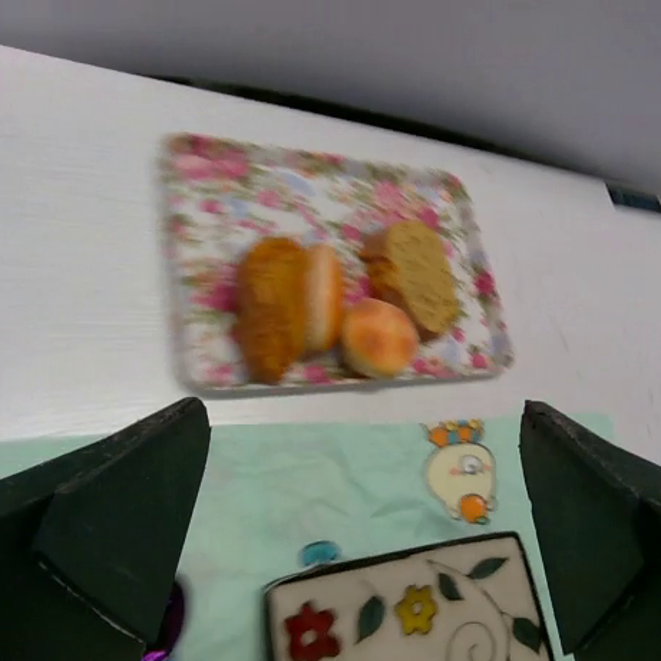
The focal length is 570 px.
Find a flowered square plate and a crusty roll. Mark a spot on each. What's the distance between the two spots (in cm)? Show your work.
Flowered square plate: pixel (442, 615), depth ≈ 40.0 cm
Crusty roll: pixel (379, 333), depth ≈ 42.1 cm
Offset in the image plane ≈ 20.7 cm
Depth offset = 42.1 - 40.0 = 2.1 cm
Straight-line distance = √(offset in the image plane² + depth offset²) = √(20.7² + 2.1²) = 20.8 cm
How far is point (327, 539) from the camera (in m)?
0.390
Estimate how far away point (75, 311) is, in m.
0.370
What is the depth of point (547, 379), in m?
0.550
